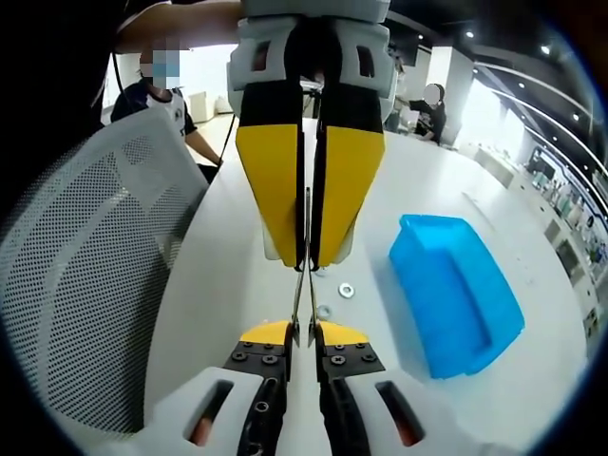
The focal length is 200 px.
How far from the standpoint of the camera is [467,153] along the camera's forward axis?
2.196 meters

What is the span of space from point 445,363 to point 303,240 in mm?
155

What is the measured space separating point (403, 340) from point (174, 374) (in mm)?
193

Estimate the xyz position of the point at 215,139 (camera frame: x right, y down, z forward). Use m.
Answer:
(-1.312, -1.348, 2.463)

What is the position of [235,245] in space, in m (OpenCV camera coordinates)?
(-0.076, 0.014, 0.206)

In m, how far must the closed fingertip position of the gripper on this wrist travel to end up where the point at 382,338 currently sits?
0.071

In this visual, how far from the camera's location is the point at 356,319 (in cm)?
15.9

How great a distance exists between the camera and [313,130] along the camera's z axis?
1.833 ft

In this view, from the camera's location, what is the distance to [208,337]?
13.1 cm

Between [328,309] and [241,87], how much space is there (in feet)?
0.548

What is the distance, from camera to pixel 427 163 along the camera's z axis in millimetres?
499

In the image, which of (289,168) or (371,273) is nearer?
(289,168)

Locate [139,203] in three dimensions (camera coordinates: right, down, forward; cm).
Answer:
(-18.6, -3.2, 16.5)

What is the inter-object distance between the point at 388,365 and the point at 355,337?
0.270 ft

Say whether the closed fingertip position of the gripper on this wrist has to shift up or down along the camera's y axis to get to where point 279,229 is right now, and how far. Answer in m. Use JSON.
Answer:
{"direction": "up", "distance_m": 0.063}

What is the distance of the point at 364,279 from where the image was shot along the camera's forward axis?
7.53 inches

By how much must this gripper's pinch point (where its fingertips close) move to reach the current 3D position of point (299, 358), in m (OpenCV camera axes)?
(-0.009, 0.034, 0.005)

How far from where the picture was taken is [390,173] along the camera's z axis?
0.389 metres

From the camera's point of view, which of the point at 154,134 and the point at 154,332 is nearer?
the point at 154,332

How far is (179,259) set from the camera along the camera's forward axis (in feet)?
0.591

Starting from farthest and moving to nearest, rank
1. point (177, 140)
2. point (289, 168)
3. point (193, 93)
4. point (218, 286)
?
point (193, 93) → point (177, 140) → point (218, 286) → point (289, 168)

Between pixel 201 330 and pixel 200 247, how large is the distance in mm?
93

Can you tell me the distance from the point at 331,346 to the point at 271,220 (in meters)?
0.062

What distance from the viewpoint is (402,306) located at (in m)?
0.170

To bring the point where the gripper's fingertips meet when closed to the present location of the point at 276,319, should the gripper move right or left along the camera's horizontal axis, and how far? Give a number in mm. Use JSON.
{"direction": "left", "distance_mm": 28}

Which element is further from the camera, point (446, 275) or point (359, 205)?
point (446, 275)

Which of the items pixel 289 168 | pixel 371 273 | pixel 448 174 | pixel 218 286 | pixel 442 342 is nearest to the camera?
pixel 289 168
